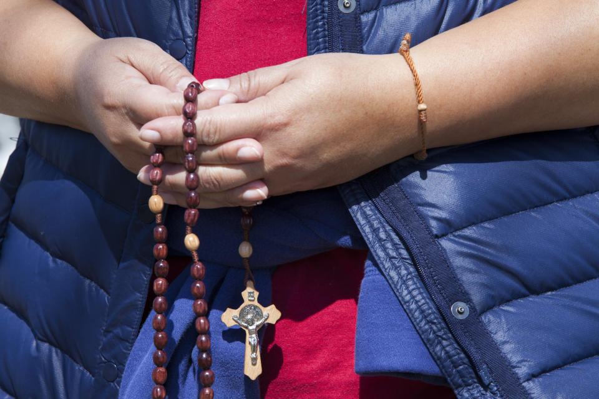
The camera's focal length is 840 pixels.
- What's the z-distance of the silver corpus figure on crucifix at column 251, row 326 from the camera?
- about 42.1 cm
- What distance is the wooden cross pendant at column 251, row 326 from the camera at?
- about 42.1 cm
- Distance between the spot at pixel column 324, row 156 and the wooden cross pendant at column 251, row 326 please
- about 9.2 cm
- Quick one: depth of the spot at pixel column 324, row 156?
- about 41.2 cm
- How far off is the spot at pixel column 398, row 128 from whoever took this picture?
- about 41.8 cm
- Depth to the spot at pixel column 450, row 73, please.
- about 41.8 cm
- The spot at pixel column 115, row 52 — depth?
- about 43.1 cm
